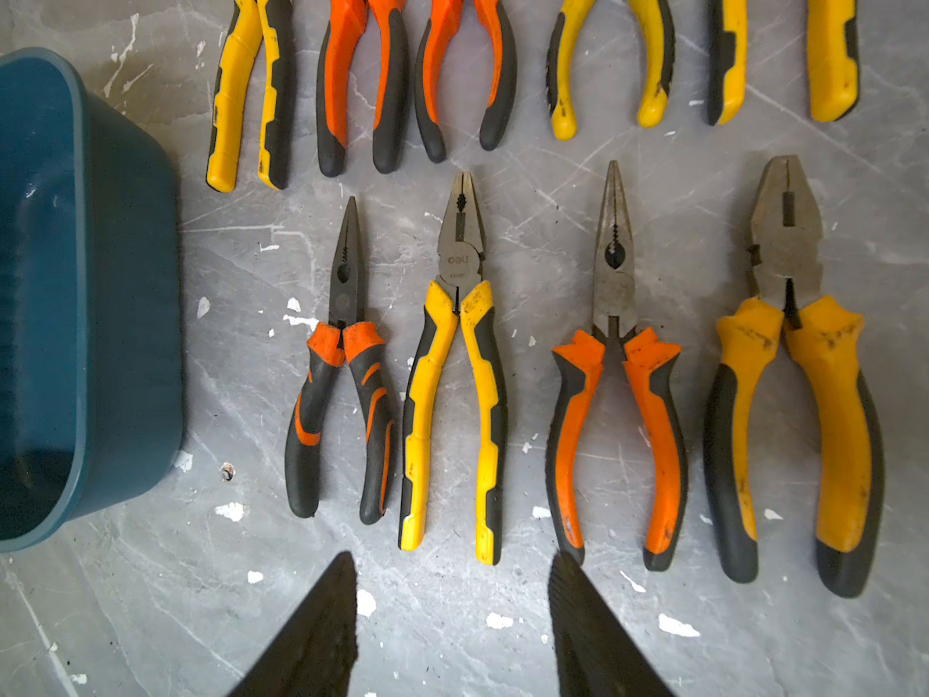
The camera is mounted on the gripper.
Q: How far forward until the jaws are level with the teal storage box near x=28, y=354 in cm?
A: 18
Q: gripper-frame offset to the yellow-and-black pliers near x=253, y=30 in cm? Use signs: + is right and down and forward.
A: (-12, -15, 24)
Q: How far should the hand move laterally to line up with the teal storage box near x=28, y=354 in cm? Use signs: + is right.
A: -30
